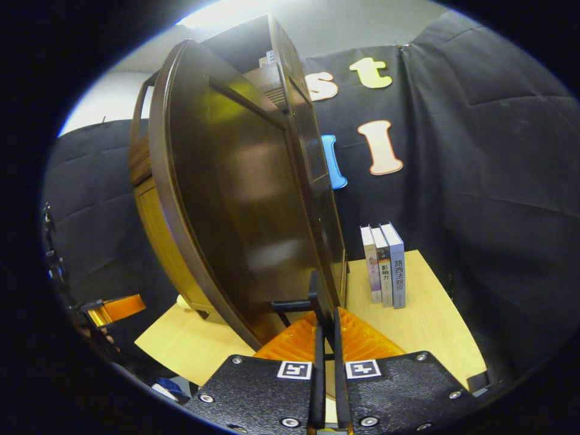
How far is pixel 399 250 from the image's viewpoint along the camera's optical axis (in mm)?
366

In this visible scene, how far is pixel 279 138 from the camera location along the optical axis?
22.3 cm

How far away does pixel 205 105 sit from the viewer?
89mm

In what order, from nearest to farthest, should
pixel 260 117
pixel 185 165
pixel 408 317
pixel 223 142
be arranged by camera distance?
pixel 185 165 < pixel 223 142 < pixel 260 117 < pixel 408 317

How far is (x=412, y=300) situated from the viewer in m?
0.416

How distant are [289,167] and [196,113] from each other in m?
0.173

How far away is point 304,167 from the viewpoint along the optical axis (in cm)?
28.0

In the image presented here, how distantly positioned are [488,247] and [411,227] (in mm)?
459

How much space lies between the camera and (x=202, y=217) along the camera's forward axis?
8.6cm

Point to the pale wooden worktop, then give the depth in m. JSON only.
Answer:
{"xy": [423, 315], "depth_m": 0.343}

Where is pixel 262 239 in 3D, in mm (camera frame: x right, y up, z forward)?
(-21, -18, 143)

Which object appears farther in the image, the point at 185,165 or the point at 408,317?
the point at 408,317

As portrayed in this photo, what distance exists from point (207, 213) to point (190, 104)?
2.78 inches

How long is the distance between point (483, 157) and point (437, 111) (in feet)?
1.139

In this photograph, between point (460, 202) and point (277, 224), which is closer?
point (277, 224)

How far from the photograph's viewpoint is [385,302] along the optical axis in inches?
16.85

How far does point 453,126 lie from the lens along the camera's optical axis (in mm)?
467

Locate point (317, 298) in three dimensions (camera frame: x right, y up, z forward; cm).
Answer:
(1.4, -5.3, 10.2)
